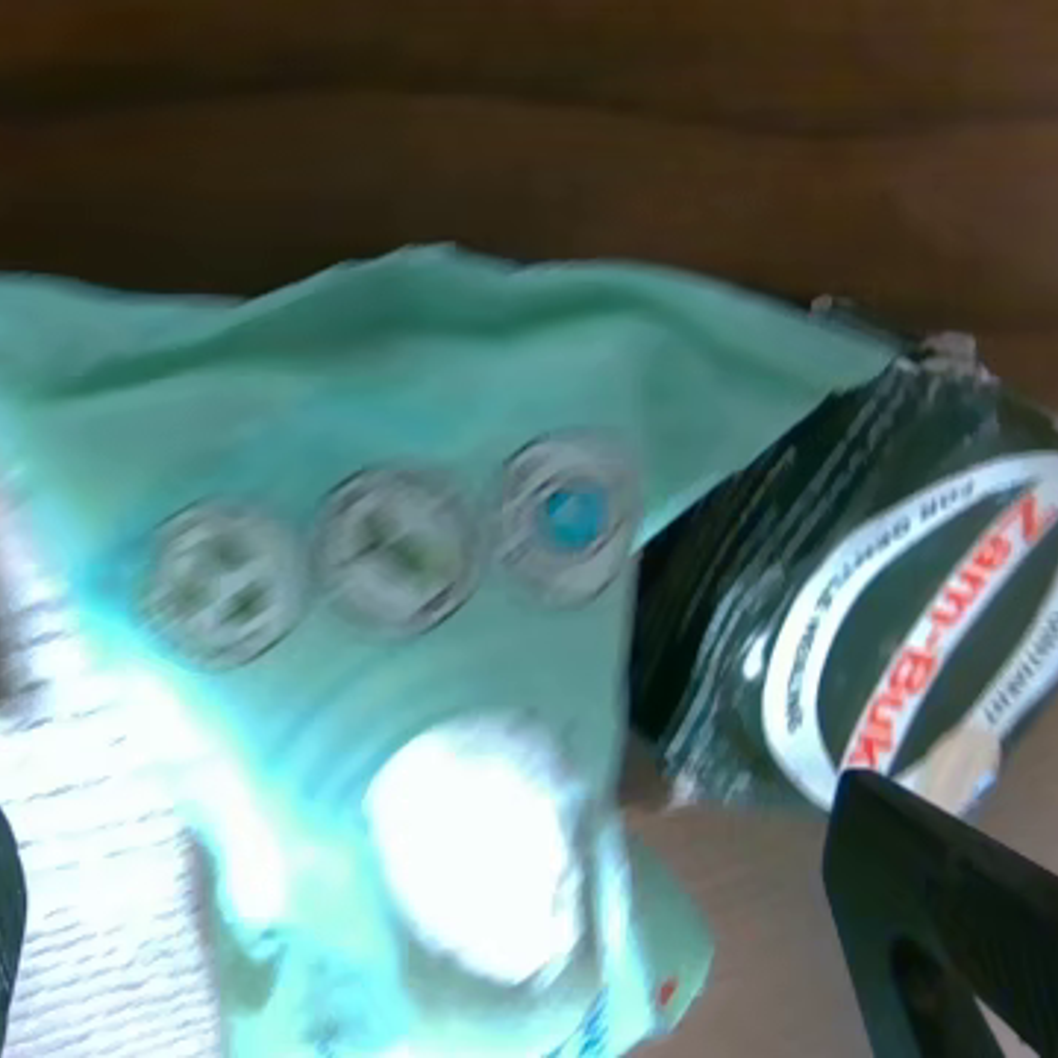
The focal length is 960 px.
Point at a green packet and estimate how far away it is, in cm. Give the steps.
Pixel: (883, 589)
Edge pixels: (713, 801), (1025, 400)
Size in pixels = √((1025 − 713)² + (801 − 400)²) = 508 px
True size ≈ 5.8 cm
Distance from the camera = focal length × true size / size in pixels = 960 × 5.8 / 508 = 11.0 cm
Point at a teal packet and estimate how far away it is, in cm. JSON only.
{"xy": [345, 471], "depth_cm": 8.4}
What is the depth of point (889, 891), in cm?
7.7
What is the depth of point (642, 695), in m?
0.110
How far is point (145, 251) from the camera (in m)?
0.093
